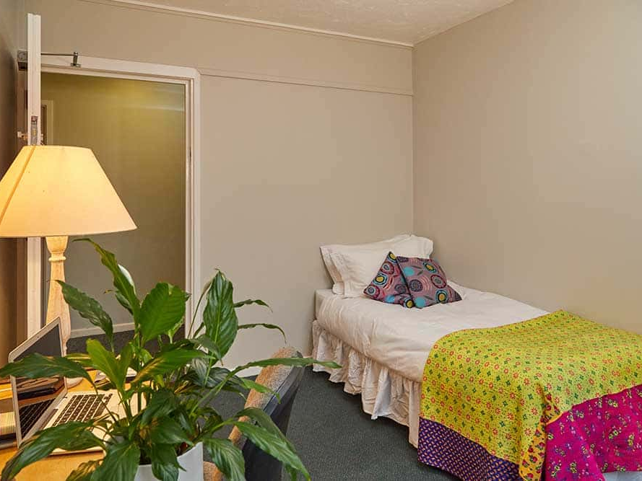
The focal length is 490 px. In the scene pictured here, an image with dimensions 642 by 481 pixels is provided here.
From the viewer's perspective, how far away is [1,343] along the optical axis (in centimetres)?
248

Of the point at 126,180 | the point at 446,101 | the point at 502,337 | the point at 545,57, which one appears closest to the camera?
the point at 502,337

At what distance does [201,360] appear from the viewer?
929 mm

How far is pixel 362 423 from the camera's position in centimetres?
290

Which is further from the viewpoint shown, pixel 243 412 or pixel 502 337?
pixel 502 337

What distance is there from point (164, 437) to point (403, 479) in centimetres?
185

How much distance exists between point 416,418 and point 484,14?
2.73m

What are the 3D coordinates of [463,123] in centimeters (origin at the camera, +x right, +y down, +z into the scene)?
(106, -88, 365)

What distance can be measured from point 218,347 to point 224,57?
299 centimetres

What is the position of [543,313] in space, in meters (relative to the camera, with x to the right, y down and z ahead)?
(1.35, 0.44, 2.95)

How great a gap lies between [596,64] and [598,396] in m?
1.82

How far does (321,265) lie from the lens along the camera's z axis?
386 centimetres

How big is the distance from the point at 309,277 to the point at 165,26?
205cm

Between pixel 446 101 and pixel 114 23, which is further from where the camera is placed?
pixel 446 101

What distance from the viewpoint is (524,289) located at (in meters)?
3.19

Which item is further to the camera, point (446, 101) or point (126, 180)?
point (126, 180)

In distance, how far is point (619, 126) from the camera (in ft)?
8.60

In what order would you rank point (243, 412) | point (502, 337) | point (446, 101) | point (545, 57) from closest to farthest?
1. point (243, 412)
2. point (502, 337)
3. point (545, 57)
4. point (446, 101)

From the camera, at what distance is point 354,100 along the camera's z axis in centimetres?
393

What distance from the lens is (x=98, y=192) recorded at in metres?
1.67

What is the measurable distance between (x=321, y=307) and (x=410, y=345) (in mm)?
1095

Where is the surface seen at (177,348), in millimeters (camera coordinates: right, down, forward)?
(-261, 197, 892)

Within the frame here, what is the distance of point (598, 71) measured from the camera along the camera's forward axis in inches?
107
